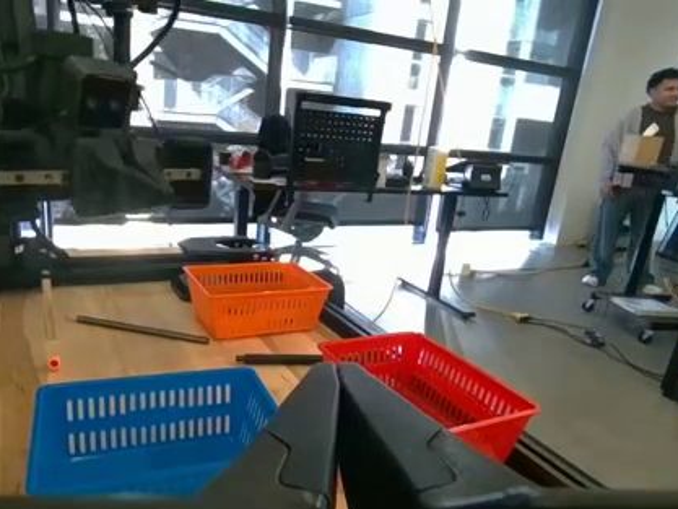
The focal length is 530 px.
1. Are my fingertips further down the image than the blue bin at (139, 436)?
No.
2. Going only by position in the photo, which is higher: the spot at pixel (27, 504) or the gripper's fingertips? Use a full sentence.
The gripper's fingertips are higher in the photo.
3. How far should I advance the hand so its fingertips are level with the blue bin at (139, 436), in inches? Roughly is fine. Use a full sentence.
Ignoring sideways offset, the blue bin at (139, 436) is ahead of the fingertips along the tool axis by 9in.
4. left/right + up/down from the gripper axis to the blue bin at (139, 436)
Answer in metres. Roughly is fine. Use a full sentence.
In the tool frame, pointing the fingers straight at the blue bin at (139, 436) calls for a shift of 0.12m to the left and 0.17m down.
